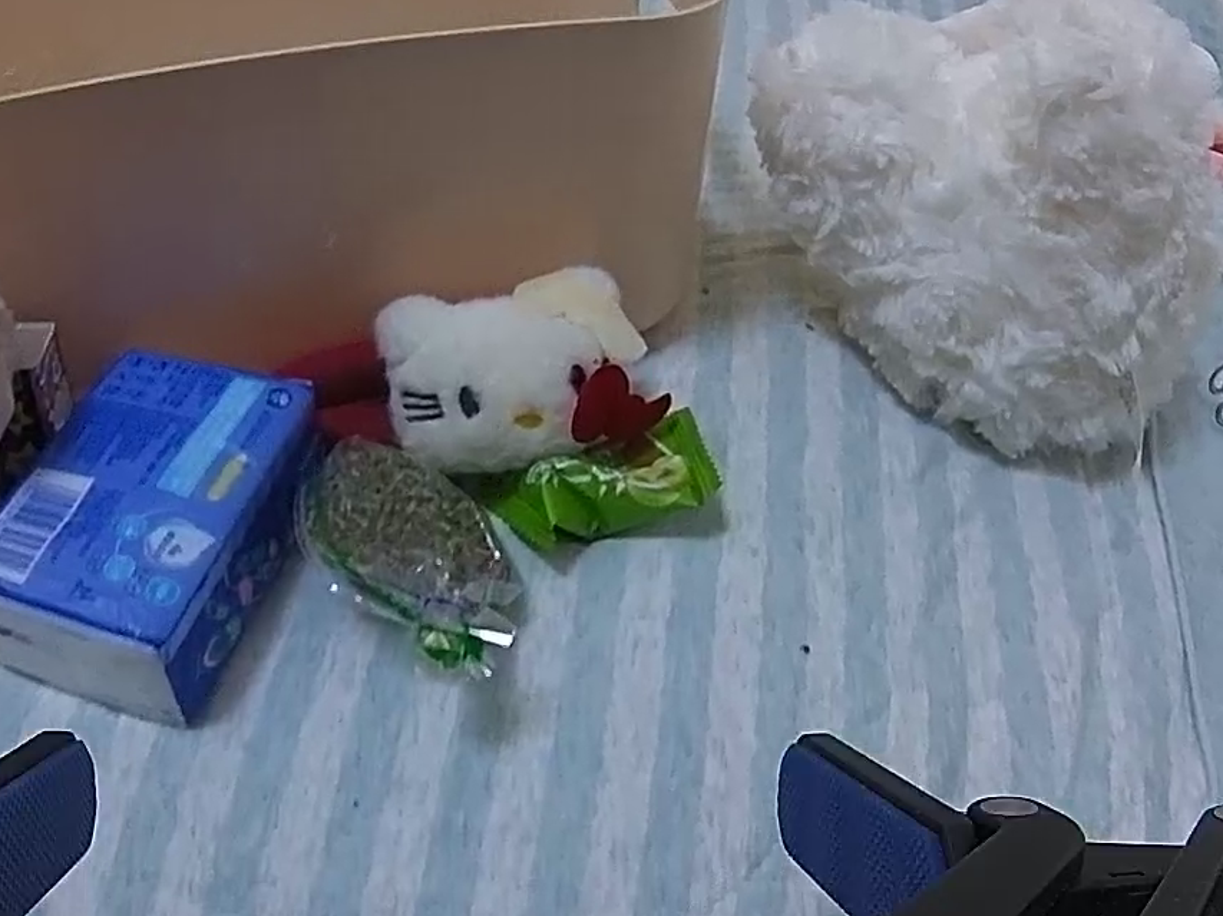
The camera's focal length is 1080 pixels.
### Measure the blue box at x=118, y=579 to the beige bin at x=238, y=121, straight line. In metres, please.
About 0.119 metres.

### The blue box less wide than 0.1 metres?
Yes.

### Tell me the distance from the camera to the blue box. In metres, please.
About 0.244 metres.

